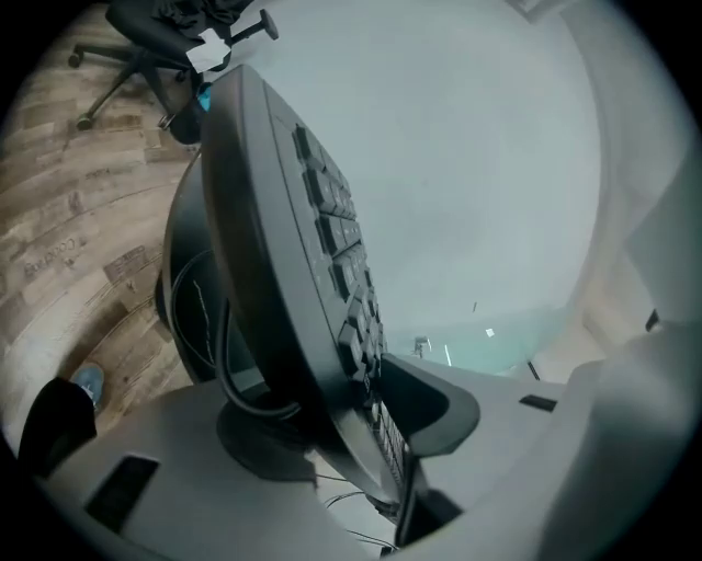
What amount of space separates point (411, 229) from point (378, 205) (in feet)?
0.658

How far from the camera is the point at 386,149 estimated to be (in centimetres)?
59.7

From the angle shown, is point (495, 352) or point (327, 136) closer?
point (327, 136)

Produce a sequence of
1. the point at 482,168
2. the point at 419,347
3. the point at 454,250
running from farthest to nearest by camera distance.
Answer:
the point at 419,347, the point at 454,250, the point at 482,168

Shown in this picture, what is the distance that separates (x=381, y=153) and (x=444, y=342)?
133.2 centimetres

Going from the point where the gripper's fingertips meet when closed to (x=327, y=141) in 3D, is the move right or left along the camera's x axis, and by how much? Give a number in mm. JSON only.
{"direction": "left", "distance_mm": 108}

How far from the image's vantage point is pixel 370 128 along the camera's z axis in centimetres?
55.6

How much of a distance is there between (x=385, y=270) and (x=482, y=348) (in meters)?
1.202

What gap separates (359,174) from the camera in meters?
0.668

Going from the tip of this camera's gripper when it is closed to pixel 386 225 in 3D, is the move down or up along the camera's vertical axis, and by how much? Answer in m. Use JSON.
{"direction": "up", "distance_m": 0.313}

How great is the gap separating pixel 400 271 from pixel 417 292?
182 mm

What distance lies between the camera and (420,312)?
3.388ft

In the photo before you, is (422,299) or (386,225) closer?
(386,225)

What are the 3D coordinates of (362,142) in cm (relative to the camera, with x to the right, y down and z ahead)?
(5.2, -58.1, 59.3)

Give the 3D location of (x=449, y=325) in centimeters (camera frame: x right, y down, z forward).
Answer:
(71.1, 34.4, 106.7)

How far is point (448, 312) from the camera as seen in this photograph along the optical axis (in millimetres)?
1009

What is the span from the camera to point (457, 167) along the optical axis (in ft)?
1.914

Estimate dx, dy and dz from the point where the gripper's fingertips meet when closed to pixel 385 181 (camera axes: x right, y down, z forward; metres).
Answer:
(0.149, -0.487, 0.560)

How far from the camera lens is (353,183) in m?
0.690

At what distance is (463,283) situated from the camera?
88.1 cm

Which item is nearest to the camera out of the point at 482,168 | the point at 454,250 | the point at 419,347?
the point at 482,168

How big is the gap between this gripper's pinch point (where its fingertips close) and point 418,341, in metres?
0.984

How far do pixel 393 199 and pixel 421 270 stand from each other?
40.8 centimetres

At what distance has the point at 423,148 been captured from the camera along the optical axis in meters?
0.570

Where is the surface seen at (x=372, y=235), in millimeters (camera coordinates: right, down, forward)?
(111, -217, 810)

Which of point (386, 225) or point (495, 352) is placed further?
point (495, 352)

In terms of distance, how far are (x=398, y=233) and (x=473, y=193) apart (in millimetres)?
420
